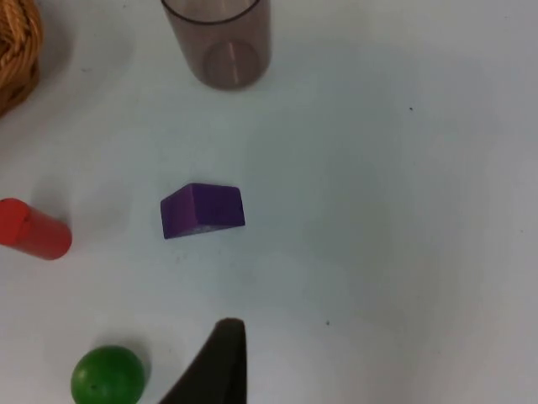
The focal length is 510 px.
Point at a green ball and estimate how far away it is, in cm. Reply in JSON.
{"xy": [107, 376], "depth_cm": 30.7}
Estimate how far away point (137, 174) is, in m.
0.378
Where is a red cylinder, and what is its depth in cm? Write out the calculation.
Location: (30, 231)
Edge pixels: (24, 251), (39, 211)
Size in pixels = sqrt((39 - 24)^2 + (251 - 211)^2) = 43 px
Physical size: about 2.7 cm
Depth = focal length * physical size / size in pixels = 510 * 2.7 / 43 = 32.0 cm
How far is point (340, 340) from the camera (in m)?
0.341
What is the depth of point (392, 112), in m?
0.380
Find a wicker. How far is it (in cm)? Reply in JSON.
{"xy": [21, 29], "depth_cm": 33.8}
